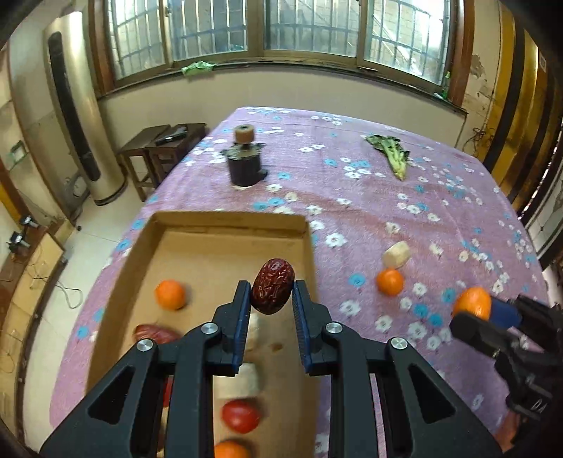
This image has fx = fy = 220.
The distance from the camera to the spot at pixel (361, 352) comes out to 6 cm.
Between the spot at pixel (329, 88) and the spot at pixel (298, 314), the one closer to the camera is the spot at pixel (298, 314).
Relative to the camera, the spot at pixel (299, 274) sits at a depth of 24 cm.
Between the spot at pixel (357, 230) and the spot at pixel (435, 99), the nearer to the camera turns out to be the spot at pixel (357, 230).
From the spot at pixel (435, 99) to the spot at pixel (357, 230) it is 132 cm.
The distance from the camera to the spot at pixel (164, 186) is 35 cm.
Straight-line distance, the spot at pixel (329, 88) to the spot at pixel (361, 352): 132 cm.
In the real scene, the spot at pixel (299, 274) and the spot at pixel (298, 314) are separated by 15 cm, point to point.
